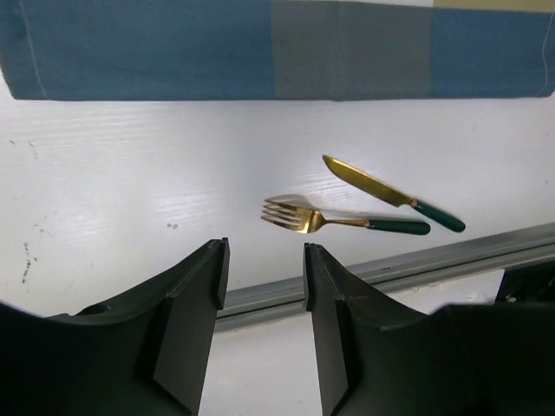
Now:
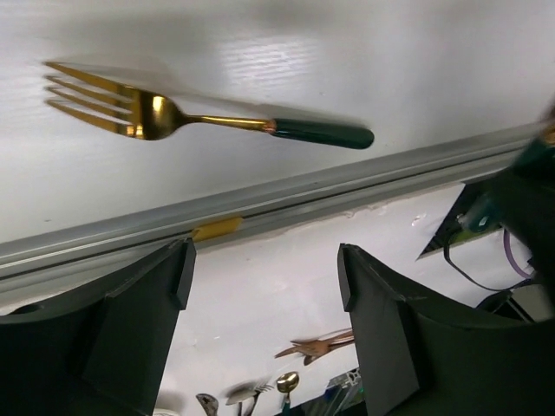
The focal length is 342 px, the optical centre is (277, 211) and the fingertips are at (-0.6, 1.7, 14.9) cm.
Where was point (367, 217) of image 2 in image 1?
[429, 293]
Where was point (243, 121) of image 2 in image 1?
[352, 222]
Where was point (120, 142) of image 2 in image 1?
[290, 235]
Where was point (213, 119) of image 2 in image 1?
[338, 221]
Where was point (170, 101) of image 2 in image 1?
[320, 213]
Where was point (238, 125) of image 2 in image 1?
[350, 223]
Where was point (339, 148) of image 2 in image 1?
[407, 237]
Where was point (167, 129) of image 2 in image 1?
[318, 227]
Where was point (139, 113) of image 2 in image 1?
[307, 219]
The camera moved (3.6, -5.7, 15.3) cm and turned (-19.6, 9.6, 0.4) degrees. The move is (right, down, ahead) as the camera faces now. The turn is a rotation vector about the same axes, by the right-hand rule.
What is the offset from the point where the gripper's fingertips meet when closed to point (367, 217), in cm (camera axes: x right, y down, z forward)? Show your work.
Same point in image 1: (429, 293)
Lens distortion: small
Without the rotation = (429, 293) rotated by (19.6, -9.6, -0.4) degrees = (362, 172)
Shift in y = 172 - 217 = -45 px
Pixels from centre = 172 - 211 = -39 px
Depth = (focal length × move down - pixels from centre × move ahead) / shift = (342 × (-5.7) - (-39) × 15.3) / (-45) = (-1949.4 - (-596.7)) / (-45) = -1352.7 / (-45) = 30.1 cm
Right of the camera = (x - centre x) × depth / focal length = (367 - 277) × 30.1 / 342 = 7.9 cm
Down from the camera = (y - centre y) × depth / focal length = (217 - 211) × 30.1 / 342 = 0.5 cm
Offset = (right, down, depth) - fingertips = (7.9, 0.5, 30.1) - (-0.6, 1.7, 14.9) = (8.5, -1.2, 15.2) cm
Would the fingertips close on that exact spot? no
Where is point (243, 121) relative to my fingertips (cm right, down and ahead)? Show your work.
Same point in image 1: (352, 222)
Lens distortion: small
Without the rotation = (352, 222) rotated by (19.6, -9.6, -0.4) degrees = (295, 102)
Shift in x = 295 - 243 = 52 px
Pixels from centre = 295 - 277 = 18 px
Depth = (focal length × move right - pixels from centre × move ahead) / shift = (342 × 3.6 - 18 × 15.3) / 52 = (1231.2 - 275.4) / 52 = 955.8 / 52 = 18.4 cm
Right of the camera = (x - centre x) × depth / focal length = (243 - 277) × 18.4 / 342 = -1.8 cm
Down from the camera = (y - centre y) × depth / focal length = (121 - 211) × 18.4 / 342 = -4.8 cm
Offset = (right, down, depth) - fingertips = (-1.8, -4.8, 18.4) - (-0.6, 1.7, 14.9) = (-1.2, -6.5, 3.5) cm
Would the fingertips close on that exact spot? no
